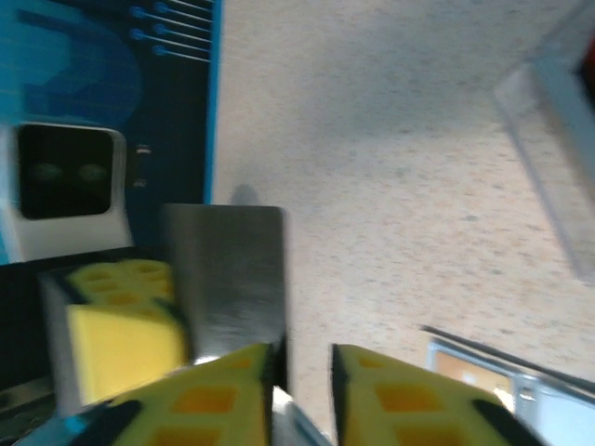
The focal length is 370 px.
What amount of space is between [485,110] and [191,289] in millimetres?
219

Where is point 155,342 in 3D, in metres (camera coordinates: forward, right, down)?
(0.117, -0.046, 0.037)

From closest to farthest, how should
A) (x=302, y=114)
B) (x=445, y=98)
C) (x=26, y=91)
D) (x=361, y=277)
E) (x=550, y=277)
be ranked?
(x=550, y=277) < (x=445, y=98) < (x=361, y=277) < (x=302, y=114) < (x=26, y=91)

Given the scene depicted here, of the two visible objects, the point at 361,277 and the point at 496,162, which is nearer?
the point at 496,162

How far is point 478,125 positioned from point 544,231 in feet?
0.262

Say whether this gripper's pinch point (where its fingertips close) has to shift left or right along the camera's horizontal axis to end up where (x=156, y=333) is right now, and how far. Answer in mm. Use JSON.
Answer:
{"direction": "left", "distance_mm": 47}

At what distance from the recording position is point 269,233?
98mm

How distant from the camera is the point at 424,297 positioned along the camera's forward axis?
0.906ft

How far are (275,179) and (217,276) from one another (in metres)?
0.378

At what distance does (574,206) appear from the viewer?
19.3 centimetres

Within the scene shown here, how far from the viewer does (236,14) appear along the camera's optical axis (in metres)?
0.585

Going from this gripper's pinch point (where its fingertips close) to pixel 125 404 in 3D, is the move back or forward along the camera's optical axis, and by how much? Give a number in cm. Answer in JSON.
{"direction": "back", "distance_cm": 3.0}

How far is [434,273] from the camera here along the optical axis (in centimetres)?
26.8

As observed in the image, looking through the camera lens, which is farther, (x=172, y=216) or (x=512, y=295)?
(x=512, y=295)

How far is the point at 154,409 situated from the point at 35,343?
12.9 centimetres

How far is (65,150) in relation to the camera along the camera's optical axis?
16.0 cm

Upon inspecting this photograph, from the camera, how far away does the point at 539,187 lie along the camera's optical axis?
0.207 m

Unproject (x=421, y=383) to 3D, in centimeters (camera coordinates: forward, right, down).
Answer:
(6.9, 2.3, 3.0)

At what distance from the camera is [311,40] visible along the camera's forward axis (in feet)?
1.317

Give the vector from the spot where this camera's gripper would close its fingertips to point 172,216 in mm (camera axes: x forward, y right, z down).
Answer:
(17, -39, -38)

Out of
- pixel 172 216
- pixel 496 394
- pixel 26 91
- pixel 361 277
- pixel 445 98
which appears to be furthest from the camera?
pixel 26 91

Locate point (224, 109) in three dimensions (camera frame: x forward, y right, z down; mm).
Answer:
(632, -129, -205)

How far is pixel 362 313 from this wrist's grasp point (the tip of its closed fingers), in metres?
0.253

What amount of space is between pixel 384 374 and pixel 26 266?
15.4cm

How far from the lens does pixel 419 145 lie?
0.279 metres

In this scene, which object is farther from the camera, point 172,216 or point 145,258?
point 145,258

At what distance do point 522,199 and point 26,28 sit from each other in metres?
0.726
